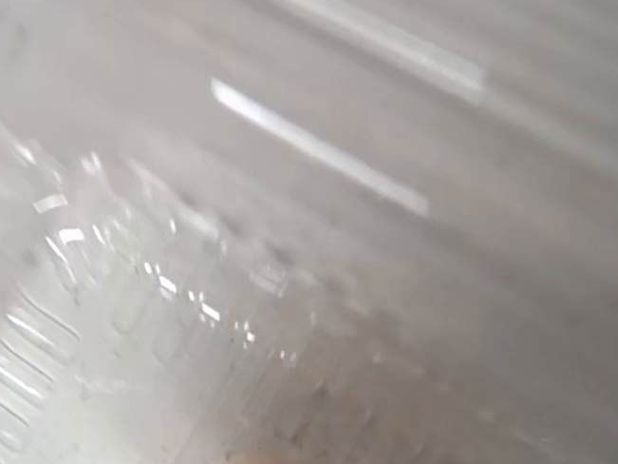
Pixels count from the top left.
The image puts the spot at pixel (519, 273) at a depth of fifteen centimetres.
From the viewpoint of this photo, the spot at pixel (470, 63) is fifteen centimetres away.
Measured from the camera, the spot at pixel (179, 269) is fifteen centimetres away.
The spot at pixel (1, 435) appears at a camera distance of fifteen centimetres.
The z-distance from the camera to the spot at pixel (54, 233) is fifteen centimetres.
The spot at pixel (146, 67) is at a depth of sixteen centimetres.
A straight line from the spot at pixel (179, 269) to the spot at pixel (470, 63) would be eight centimetres long.
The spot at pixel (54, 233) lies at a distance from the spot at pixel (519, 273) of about eleven centimetres.
